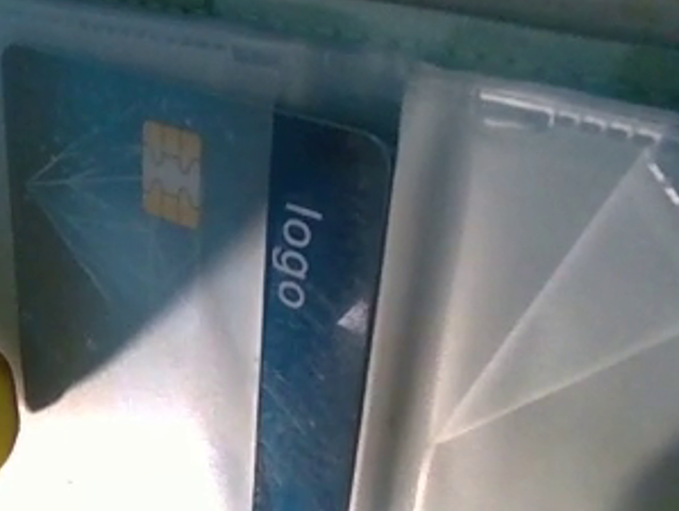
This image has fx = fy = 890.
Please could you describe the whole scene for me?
A blue card with a gold-coloured chip and pale lettering sits partly covered by a translucent plastic pocket, with bright light glaring off part of it. To its right is another clear, creased plastic sleeve that looks empty. A greenish surface shows along the top, and a bit of something yellow peeks in at the left edge.
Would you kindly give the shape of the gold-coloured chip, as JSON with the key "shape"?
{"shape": "rounded rectangle"}
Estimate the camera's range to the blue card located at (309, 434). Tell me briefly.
Close to 10.5 cm.
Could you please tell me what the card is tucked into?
The card is tucked into a clear plastic sleeve.
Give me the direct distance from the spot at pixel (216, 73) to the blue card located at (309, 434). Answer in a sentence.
My estimate is 4.3 cm.
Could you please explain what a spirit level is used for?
A spirit level is used to check whether a surface is perfectly horizontal or vertical.
